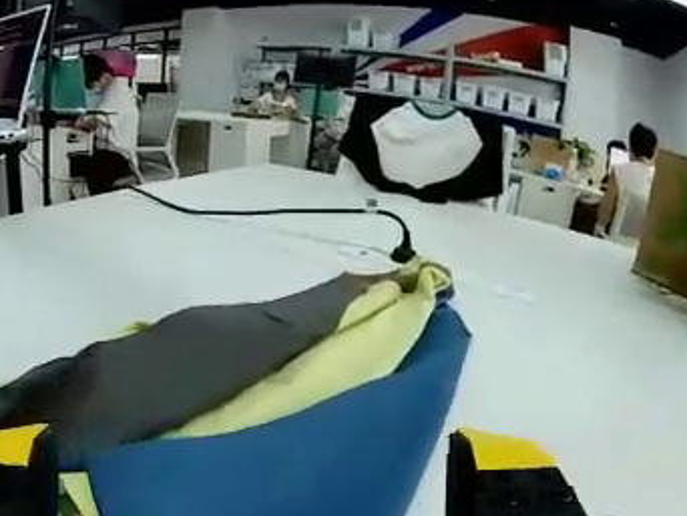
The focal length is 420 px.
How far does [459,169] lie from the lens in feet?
3.618

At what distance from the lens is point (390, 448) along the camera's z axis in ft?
0.741

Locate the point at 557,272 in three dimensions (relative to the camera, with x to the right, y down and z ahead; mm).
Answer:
(357, 25, 638)

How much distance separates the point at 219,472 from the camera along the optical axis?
166 mm

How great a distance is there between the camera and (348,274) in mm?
477

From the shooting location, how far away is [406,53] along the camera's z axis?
4.936 metres

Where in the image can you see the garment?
(238,426)

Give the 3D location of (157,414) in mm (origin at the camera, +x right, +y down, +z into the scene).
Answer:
(-101, 90, 211)

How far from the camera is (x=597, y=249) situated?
2.793 ft

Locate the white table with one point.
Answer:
(619,366)

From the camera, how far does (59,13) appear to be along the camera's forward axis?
1.377 meters

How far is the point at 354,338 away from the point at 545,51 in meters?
5.202

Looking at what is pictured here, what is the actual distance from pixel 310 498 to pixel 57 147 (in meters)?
2.302

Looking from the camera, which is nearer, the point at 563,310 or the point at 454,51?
the point at 563,310

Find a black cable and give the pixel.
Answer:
[278, 213]

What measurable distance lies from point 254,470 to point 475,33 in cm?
560.4

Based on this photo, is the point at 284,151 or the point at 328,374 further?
the point at 284,151

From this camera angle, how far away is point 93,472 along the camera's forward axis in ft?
0.453

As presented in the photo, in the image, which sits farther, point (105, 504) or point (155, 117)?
point (155, 117)

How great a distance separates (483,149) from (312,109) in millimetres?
3059
